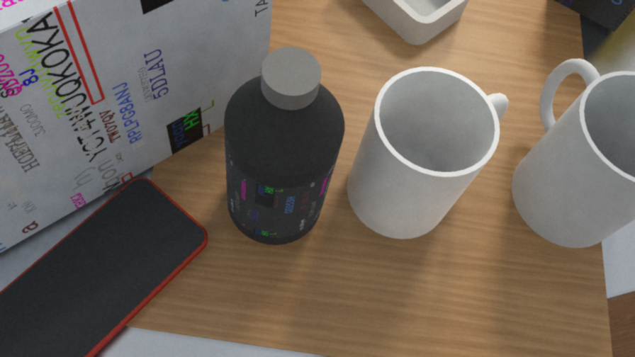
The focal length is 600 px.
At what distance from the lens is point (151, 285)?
40.0 cm

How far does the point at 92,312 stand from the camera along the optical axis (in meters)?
0.39

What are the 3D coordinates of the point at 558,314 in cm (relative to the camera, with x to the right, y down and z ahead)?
(17.3, 9.7, 43.3)

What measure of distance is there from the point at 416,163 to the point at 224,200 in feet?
0.49

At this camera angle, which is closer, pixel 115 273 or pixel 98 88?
pixel 98 88

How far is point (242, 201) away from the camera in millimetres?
384

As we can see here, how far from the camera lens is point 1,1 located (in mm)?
272

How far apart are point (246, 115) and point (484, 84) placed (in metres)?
0.27

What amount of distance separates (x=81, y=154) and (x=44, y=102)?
64 mm

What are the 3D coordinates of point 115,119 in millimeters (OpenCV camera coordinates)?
(-124, -36, 371)

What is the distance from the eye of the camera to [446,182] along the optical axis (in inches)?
14.14

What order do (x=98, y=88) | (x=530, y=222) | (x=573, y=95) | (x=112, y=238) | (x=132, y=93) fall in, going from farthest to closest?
(x=573, y=95), (x=530, y=222), (x=112, y=238), (x=132, y=93), (x=98, y=88)

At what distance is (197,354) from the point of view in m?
0.40

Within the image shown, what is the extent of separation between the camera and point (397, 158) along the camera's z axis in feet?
1.16

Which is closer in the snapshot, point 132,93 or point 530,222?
point 132,93

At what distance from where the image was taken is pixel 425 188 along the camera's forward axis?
366 mm

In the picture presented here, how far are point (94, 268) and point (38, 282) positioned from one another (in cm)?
3.5
